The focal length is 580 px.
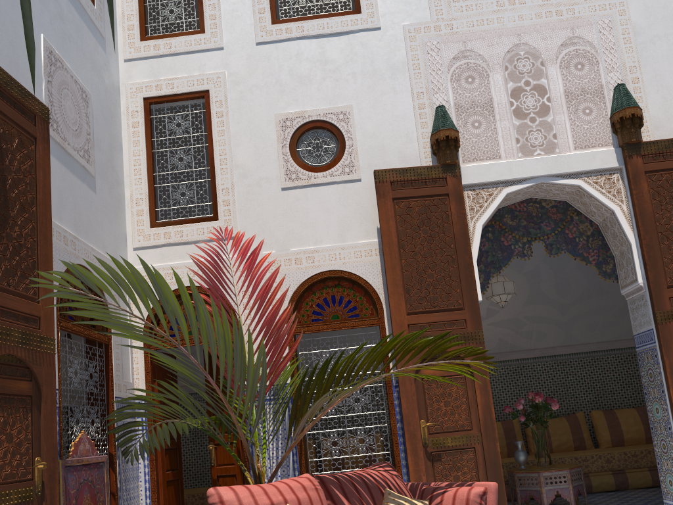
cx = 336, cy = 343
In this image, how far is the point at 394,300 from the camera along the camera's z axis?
3.67 meters

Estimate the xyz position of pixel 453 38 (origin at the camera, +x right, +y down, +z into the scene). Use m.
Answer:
(0.82, -2.14, 4.04)

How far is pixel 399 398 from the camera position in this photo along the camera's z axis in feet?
11.8

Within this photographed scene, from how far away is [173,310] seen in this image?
243cm

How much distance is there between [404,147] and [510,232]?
3.14 feet

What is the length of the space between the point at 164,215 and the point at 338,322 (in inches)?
138

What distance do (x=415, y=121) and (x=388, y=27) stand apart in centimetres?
74

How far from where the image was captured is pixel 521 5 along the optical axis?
4045mm

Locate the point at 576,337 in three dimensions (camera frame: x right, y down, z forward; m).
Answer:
(2.49, -0.06, 5.98)

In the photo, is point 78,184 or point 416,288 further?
point 416,288

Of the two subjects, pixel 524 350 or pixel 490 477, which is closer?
pixel 490 477

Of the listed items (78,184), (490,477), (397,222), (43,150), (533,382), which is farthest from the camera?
(533,382)

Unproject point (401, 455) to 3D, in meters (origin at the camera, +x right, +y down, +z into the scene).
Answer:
(0.41, 0.70, 3.63)

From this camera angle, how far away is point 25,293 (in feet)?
8.03

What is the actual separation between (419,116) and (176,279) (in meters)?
2.39

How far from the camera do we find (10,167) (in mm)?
2450

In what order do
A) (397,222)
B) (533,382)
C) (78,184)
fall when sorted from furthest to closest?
1. (533,382)
2. (397,222)
3. (78,184)

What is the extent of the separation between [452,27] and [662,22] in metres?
1.44

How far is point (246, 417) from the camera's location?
299 centimetres

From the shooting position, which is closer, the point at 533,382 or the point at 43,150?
the point at 43,150

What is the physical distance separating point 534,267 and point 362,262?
300 centimetres

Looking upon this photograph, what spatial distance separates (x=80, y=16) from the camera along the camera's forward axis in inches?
141

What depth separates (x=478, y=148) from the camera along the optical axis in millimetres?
3904
